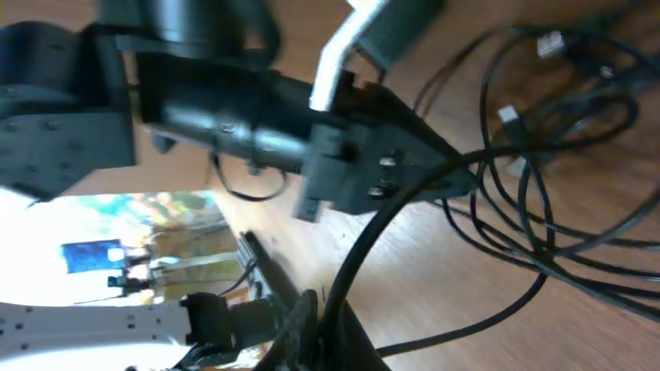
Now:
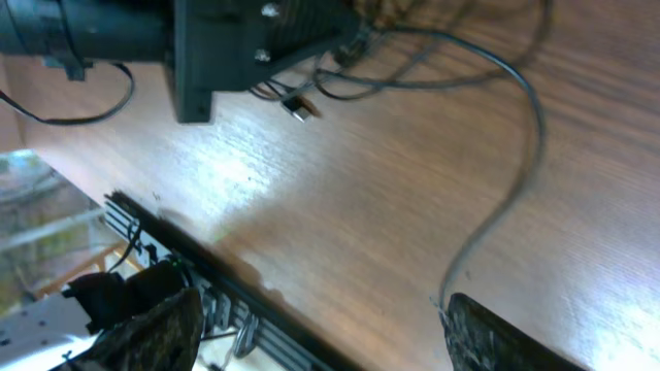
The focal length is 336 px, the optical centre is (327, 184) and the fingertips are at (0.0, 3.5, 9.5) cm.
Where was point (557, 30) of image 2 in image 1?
out of view
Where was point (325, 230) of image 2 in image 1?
[403, 301]
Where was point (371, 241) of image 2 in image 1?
[448, 325]
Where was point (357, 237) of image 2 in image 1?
[434, 317]
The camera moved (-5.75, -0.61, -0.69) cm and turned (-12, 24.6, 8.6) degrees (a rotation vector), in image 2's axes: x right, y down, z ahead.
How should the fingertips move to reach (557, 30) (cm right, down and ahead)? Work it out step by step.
Match in image 1: out of view, so can't triangulate
Depth by eye ≈ 20.2 cm
Right of the camera ≈ 14.0 cm
Down from the camera ≈ -9.4 cm
Offset = (right, down, depth) − fingertips = (14.0, -9.4, 20.2) − (0.0, 3.5, 9.5) = (14.0, -12.9, 10.7) cm
Would closing now pinch that exact spot? no
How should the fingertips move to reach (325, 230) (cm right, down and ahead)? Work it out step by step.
Match in image 1: (403, 301)
Lens distortion: small
Without the rotation = (403, 301) rotated by (12, -24.6, -8.6) degrees = (267, 224)
Shift in x = 267 − 325 = -58 px
Pixels from centre = 267 − 327 = -60 px
Depth = (focal length × move right − pixels from centre × move ahead) ÷ shift = (336 × (-5.75) − (-60) × (-0.69)) ÷ (-58) = (-1932 − 41.4) ÷ (-58) = -1973.4 ÷ (-58) = 34.0 cm
Right of the camera = (x − centre x) × depth ÷ focal length = (325 − 327) × 34.0 ÷ 336 = -0.2 cm
Down from the camera = (y − centre y) × depth ÷ focal length = (230 − 184) × 34.0 ÷ 336 = 4.7 cm
Offset = (right, down, depth) − fingertips = (-0.2, 4.7, 34.0) − (0.0, 3.5, 9.5) = (-0.2, 1.2, 24.5) cm
Would closing now pinch that exact spot? no
